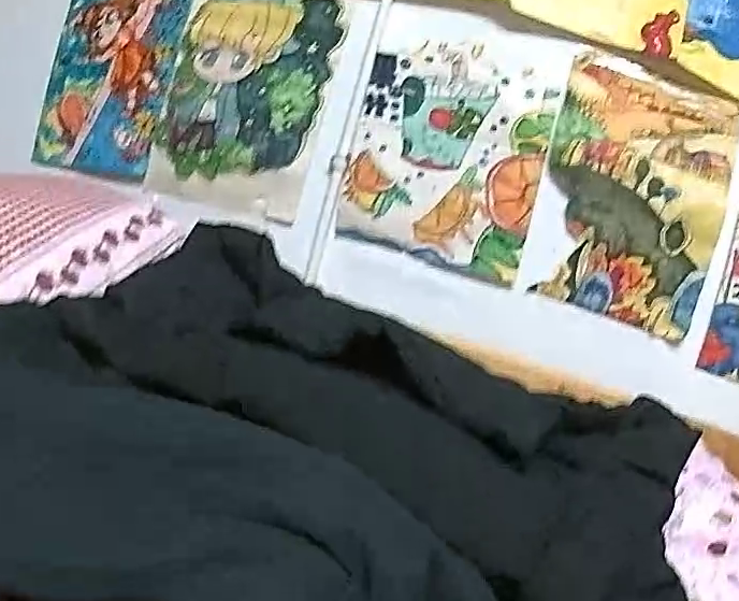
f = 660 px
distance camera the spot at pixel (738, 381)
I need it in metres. From the viewpoint of this photo, the spot at pixel (738, 381) is 0.841m away.
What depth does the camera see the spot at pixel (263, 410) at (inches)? Along the camera's viewing axis, the spot at pixel (263, 410) is 14.6in out.
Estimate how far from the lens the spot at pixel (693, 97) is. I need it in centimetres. The camera is separated from the spot at pixel (693, 97) by 82.3cm.
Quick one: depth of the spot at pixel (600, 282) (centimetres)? In camera coordinates, the spot at pixel (600, 282) has a depth of 87.6cm.
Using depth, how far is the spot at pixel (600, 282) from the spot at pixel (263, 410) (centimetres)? The distance of the spot at pixel (600, 282) from the spot at pixel (263, 410) is about 63.2cm.
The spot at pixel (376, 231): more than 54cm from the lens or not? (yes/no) Yes
